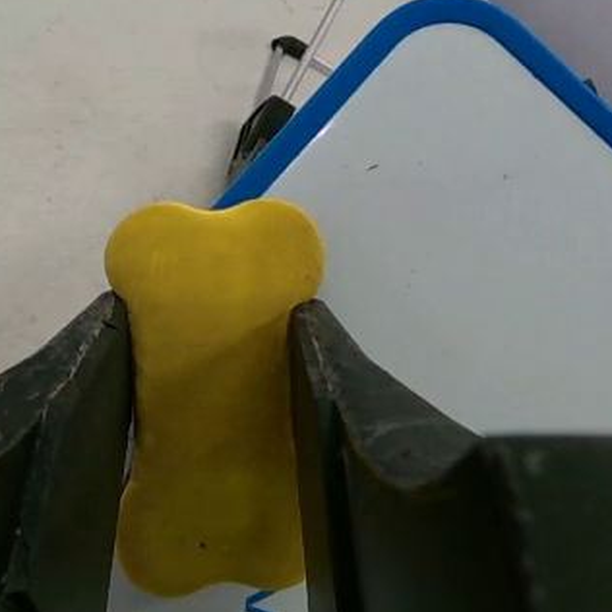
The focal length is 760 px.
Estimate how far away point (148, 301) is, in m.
0.14
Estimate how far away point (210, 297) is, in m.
0.14
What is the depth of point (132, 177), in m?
0.36
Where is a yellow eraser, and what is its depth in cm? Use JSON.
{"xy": [210, 283], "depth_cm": 13.7}
